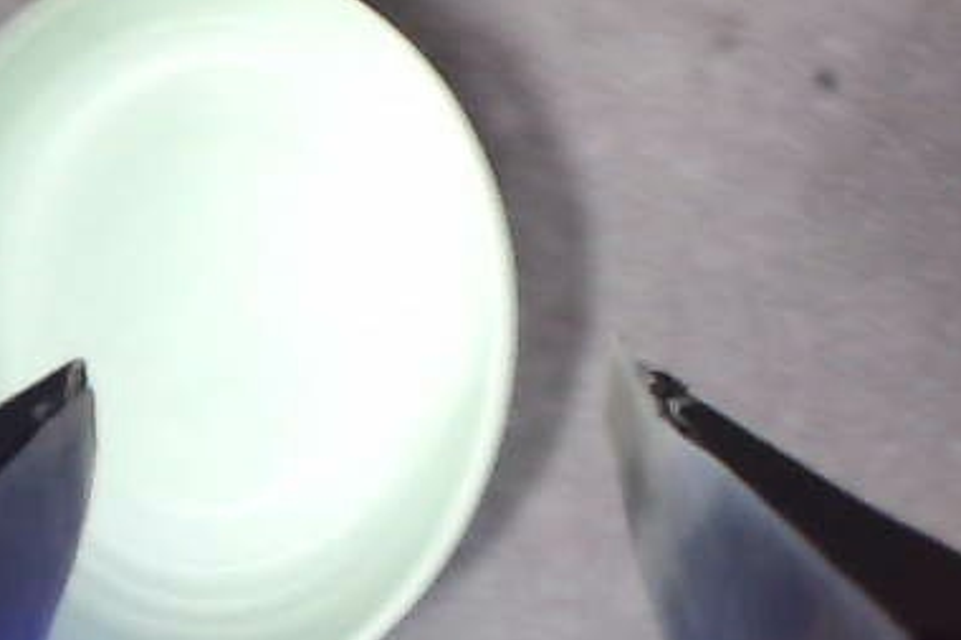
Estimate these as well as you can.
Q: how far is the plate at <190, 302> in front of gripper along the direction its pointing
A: The remaining forward travel before the fingers are even with the plate at <190, 302> is 6.7 in.
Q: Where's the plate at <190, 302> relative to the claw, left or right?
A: In the photo, the plate at <190, 302> is found to the left of the gripper.
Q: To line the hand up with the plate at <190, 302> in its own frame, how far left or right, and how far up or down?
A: The sideways and vertical offset from the gripper's axis to the plate at <190, 302> is 1.8 in to the left and 3.1 in down.
